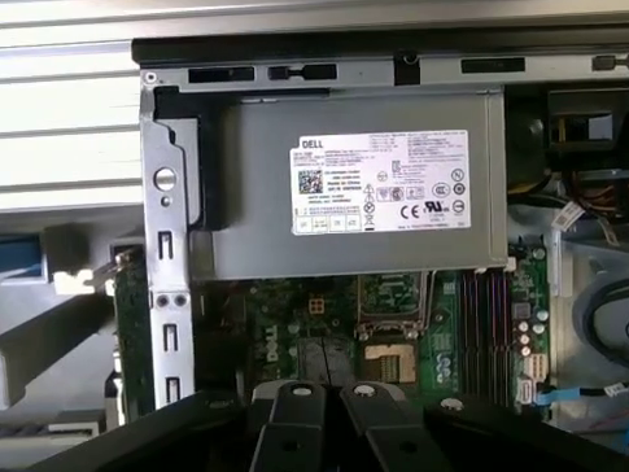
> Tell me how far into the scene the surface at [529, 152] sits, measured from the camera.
That's 38.1 cm.
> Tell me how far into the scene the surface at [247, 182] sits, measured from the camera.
That's 22.0 cm.
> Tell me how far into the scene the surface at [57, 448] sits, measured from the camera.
That's 37.4 cm.
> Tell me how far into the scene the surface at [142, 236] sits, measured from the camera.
That's 36.8 cm.
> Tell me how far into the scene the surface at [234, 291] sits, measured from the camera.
That's 34.5 cm.
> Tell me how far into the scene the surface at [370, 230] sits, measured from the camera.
That's 22.5 cm.
